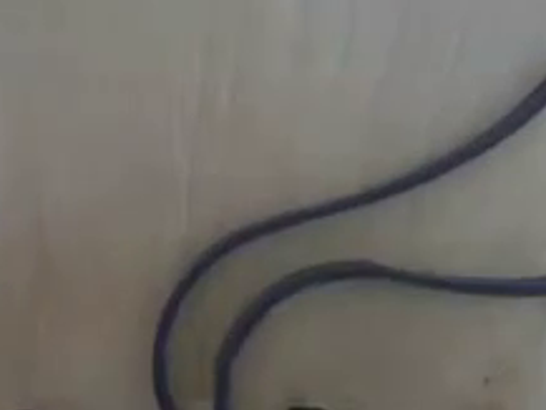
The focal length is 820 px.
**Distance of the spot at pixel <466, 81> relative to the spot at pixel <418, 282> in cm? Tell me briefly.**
Best guess: 2.3cm.

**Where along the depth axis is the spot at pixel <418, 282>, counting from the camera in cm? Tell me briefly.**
Around 10.0cm.

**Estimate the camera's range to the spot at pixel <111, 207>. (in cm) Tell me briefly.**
Estimated at 9.2cm.

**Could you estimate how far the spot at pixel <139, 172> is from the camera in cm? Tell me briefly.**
Approximately 9.2cm.

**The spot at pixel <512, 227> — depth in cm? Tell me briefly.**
Around 10.1cm.

